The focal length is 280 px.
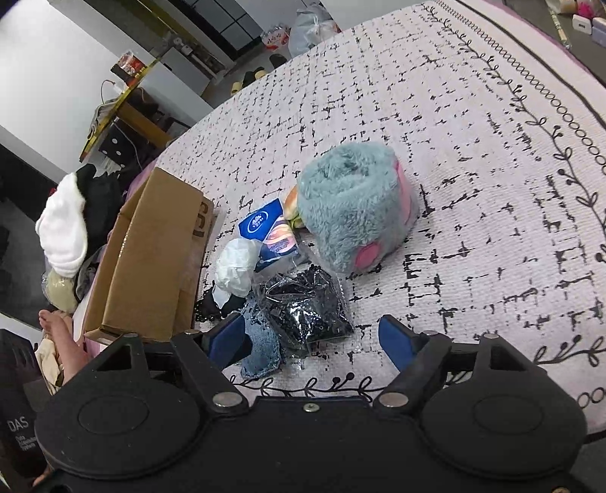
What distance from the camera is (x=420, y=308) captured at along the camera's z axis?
0.555 feet

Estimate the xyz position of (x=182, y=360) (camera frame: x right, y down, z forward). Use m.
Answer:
(-0.038, 0.032, 0.072)

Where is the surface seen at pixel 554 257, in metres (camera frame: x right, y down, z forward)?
(0.149, 0.004, 0.125)

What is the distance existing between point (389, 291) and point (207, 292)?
0.573ft

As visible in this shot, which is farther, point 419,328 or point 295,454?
point 419,328

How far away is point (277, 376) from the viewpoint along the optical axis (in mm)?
205

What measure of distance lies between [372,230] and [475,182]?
96 mm

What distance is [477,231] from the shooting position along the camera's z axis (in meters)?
0.169

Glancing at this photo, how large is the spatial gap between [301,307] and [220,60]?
11.557ft

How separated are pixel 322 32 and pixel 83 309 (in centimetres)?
166.1

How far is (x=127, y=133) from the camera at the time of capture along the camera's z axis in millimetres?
1209

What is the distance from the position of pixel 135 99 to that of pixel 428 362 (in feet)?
5.897

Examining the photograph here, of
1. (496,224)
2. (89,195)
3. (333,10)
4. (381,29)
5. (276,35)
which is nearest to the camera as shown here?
(496,224)

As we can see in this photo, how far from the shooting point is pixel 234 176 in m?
0.390

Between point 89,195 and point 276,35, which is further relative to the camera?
point 276,35

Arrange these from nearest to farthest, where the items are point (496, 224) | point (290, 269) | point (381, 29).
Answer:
point (496, 224) → point (290, 269) → point (381, 29)

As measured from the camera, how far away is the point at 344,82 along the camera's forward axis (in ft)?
1.152

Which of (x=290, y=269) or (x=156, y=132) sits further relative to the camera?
(x=156, y=132)

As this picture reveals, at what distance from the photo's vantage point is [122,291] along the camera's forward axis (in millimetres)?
220

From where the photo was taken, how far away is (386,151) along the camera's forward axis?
0.178 metres

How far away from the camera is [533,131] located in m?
0.161

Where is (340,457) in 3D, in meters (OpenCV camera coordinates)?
(0.005, 0.037, 0.041)

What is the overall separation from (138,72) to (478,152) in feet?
4.326
